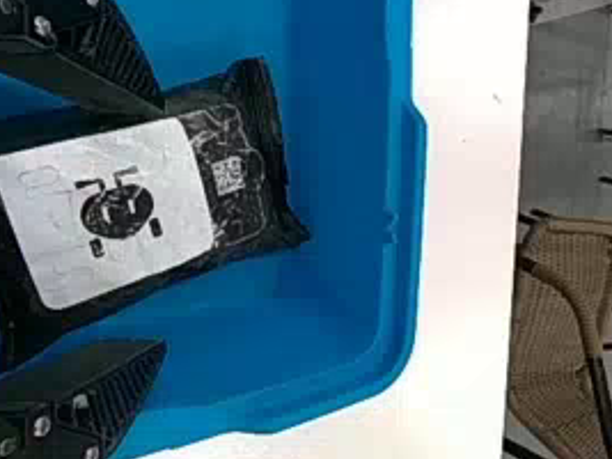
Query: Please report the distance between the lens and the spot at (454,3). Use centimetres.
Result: 31.4cm.
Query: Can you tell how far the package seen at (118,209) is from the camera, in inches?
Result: 7.1in.
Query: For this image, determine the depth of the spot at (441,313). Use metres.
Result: 0.343m.
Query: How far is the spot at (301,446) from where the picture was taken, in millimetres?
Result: 296mm.
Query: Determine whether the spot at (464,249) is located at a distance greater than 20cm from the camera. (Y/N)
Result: Y.
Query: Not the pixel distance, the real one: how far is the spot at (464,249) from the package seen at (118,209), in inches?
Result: 9.6in.
